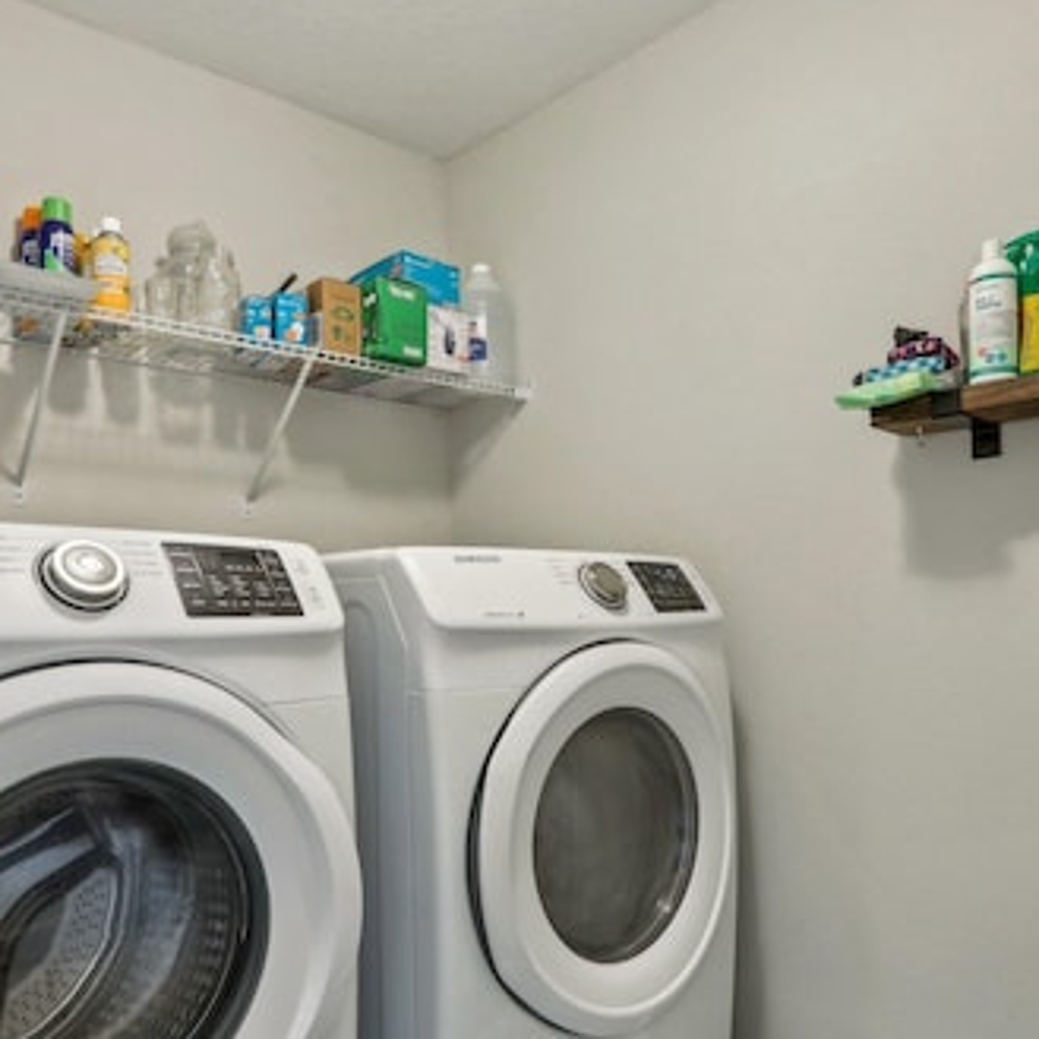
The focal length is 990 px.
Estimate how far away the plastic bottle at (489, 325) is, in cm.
226.6
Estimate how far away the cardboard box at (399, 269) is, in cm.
210.5
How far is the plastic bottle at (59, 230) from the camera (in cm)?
164.9
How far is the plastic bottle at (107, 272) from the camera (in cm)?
171.6
